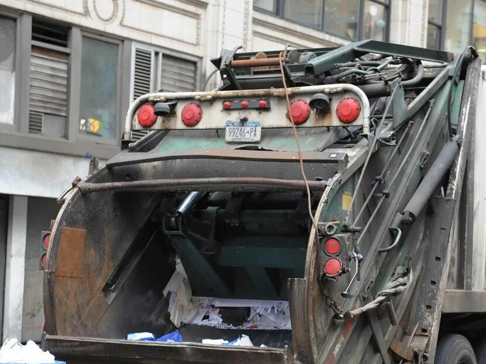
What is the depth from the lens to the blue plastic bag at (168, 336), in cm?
1146.1
